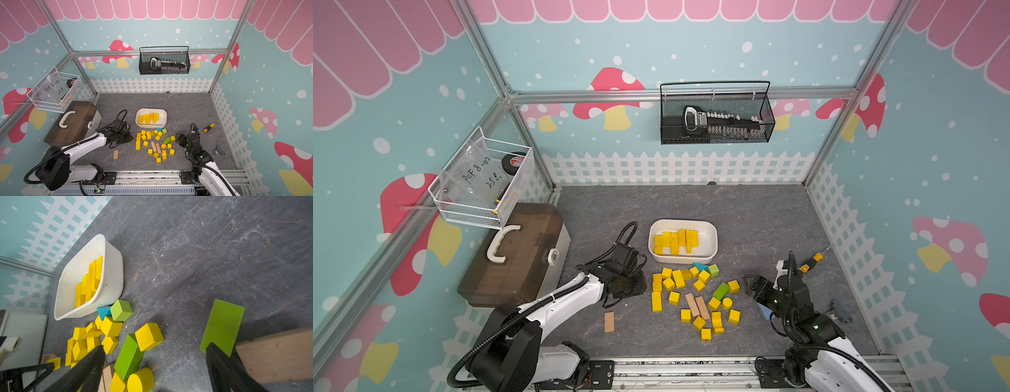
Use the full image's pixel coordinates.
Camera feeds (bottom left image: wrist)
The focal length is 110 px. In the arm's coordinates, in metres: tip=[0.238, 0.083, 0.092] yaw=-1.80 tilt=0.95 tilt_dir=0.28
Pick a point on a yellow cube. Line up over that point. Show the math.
Yellow cube: at (149, 336)
Spot straight below the gripper: (187, 344)
Gap right in the picture ~ -0.046 m
Gap up in the picture ~ 0.010 m
Picture right, in the arm's axes = (cos(yaw), sin(yaw)) = (cos(-1.80), sin(-1.80)) = (-0.227, -0.974)
Picture up, in the arm's axes = (-sin(yaw), cos(yaw)) = (0.974, -0.227)
Move = gap right * picture right + gap up * picture up = -0.046 * (-0.227, -0.974) + 0.010 * (0.974, -0.227) = (0.020, 0.043) m
Goal = tip + move = (0.238, 0.083) + (0.020, 0.043) = (0.258, 0.126) m
Distance to move = sqrt(0.020**2 + 0.043**2) = 0.047 m
Lined up already (within 0.02 m)? 0.047 >= 0.02, so no
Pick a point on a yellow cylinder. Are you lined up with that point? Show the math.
Yellow cylinder: at (141, 380)
Spot straight below the gripper: (187, 344)
Gap right in the picture ~ -0.061 m
Gap up in the picture ~ -0.046 m
Picture right, in the arm's axes = (cos(yaw), sin(yaw)) = (cos(-1.80), sin(-1.80)) = (-0.227, -0.974)
Picture up, in the arm's axes = (-sin(yaw), cos(yaw)) = (0.974, -0.227)
Move = gap right * picture right + gap up * picture up = -0.061 * (-0.227, -0.974) + (-0.046) * (0.974, -0.227) = (-0.031, 0.070) m
Goal = tip + move = (0.238, 0.083) + (-0.031, 0.070) = (0.207, 0.153) m
Distance to move = sqrt((-0.031)**2 + 0.070**2) = 0.077 m
Lined up (within 0.02 m)? 0.077 >= 0.02, so no
